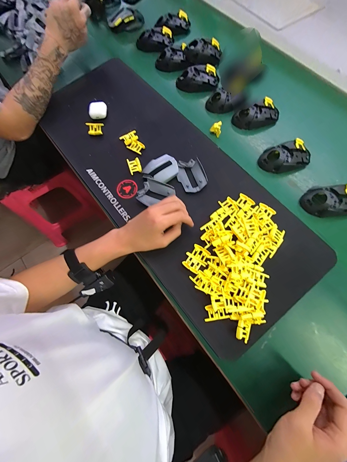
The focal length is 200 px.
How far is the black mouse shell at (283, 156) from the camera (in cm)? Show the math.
Edges: (259, 167), (308, 151)
Real size ≈ 12.1 cm
Size in the image = √((308 − 259)² + (167 − 151)²) = 52 px
Distance from the camera = focal length × real size / size in the image = 200 × 12.1 / 52 = 46.5 cm
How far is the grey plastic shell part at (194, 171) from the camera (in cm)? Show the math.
Edges: (192, 158), (192, 193)
Real size ≈ 7.7 cm
Size in the image = 193 − 158 = 35 px
Distance from the camera = focal length × real size / size in the image = 200 × 7.7 / 35 = 44.0 cm
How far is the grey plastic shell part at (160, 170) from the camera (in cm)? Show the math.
Edges: (142, 170), (178, 170)
Real size ≈ 8.2 cm
Size in the image = 178 − 142 = 36 px
Distance from the camera = focal length × real size / size in the image = 200 × 8.2 / 36 = 45.6 cm
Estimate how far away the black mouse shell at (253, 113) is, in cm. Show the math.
Edges: (232, 125), (274, 103)
Real size ≈ 11.8 cm
Size in the image = √((274 − 232)² + (125 − 103)²) = 47 px
Distance from the camera = focal length × real size / size in the image = 200 × 11.8 / 47 = 50.2 cm
